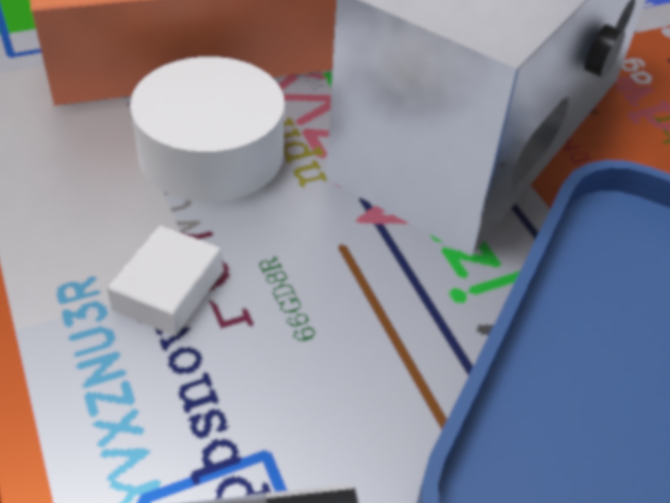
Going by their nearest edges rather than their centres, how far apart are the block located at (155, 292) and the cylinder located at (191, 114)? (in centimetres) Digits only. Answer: 2.5
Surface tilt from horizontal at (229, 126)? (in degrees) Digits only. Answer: 0
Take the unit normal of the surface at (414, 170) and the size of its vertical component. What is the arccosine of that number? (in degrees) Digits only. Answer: 90
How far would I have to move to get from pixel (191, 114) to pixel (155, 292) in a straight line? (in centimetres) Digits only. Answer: 7.4
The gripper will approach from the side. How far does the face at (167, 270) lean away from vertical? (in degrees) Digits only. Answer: 90
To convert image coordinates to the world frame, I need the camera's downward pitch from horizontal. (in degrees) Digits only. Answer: 48
